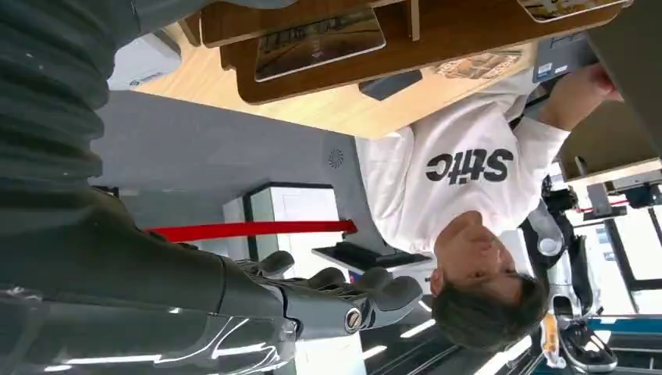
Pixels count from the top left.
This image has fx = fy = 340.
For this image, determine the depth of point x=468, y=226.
74.4 centimetres
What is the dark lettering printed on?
The dark lettering is on the front of the person's white shirt.
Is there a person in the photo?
Yes, a person with dark hair is in view.
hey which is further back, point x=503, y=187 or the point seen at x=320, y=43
Point x=503, y=187
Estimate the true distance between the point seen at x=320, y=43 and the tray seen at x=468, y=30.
8.2 centimetres
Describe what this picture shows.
An upside-down view of an indoor workspace shows a dark robotic hand and arm on the left, a person in a white shirt by a light wooden table with brown wooden pieces on it, and equipment in the background.
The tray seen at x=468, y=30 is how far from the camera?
17.2 centimetres
